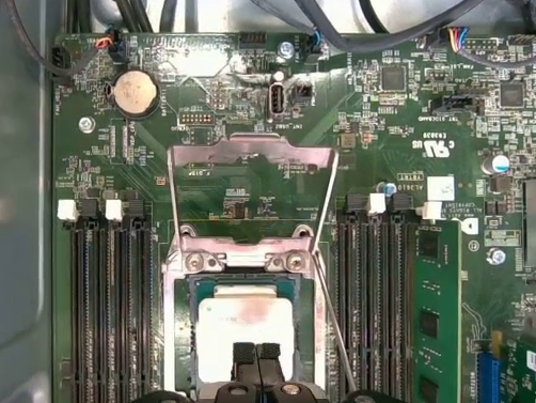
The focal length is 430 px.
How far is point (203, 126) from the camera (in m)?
0.200
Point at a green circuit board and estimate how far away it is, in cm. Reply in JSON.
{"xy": [413, 119], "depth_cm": 20.2}
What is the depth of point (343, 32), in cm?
21.1
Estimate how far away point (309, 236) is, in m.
0.199
